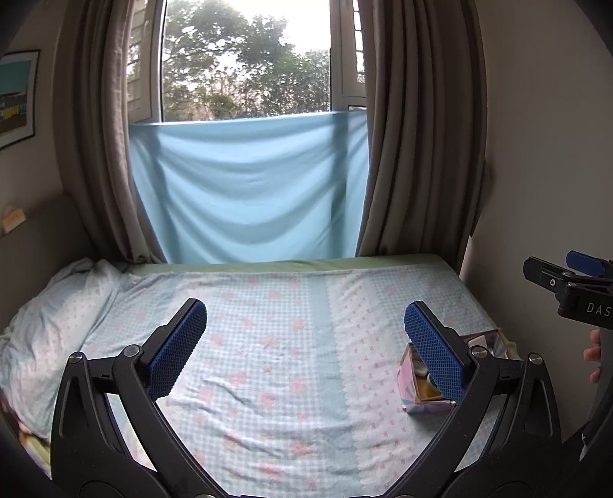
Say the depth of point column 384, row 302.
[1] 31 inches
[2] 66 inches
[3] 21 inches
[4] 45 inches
1
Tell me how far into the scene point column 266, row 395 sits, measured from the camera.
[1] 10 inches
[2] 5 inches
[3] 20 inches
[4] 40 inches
3
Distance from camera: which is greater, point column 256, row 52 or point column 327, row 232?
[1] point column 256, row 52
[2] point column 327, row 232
2
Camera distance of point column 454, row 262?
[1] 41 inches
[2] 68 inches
1
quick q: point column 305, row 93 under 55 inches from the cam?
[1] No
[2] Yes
2
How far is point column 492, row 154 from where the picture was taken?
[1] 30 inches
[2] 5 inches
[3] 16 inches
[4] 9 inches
1
